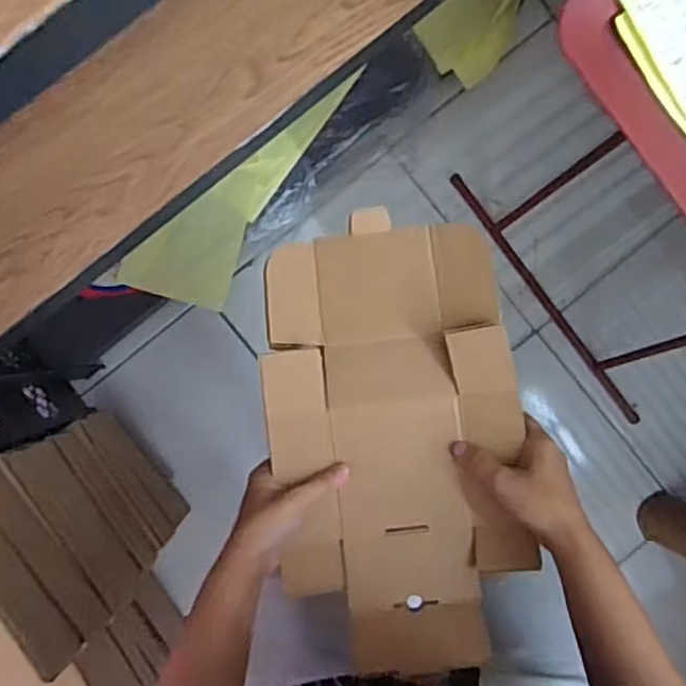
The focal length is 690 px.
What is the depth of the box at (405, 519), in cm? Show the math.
Edge pixels: (373, 208), (422, 674)
Actual size ~ 39.3 cm
Size in pixels = sqrt((422 - 373)**2 + (674 - 208)**2) = 469 px
Depth = focal length * actual size / size in pixels = 690 * 39.3 / 469 = 57.8 cm
